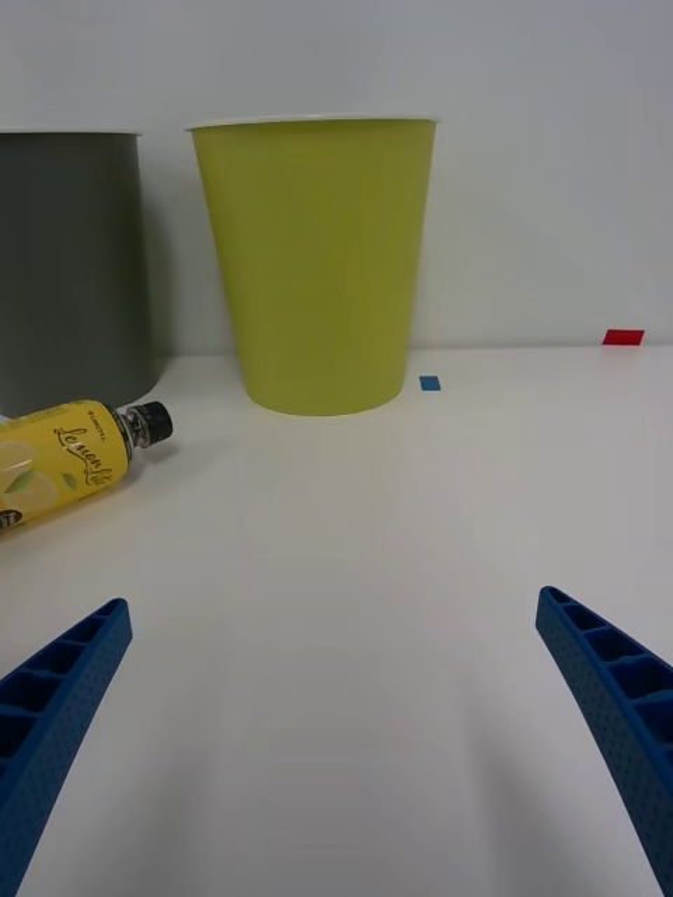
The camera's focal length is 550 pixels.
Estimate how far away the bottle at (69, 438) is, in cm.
36.5
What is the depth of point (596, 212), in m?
0.570
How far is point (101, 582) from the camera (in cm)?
30.8
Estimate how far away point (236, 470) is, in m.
0.413
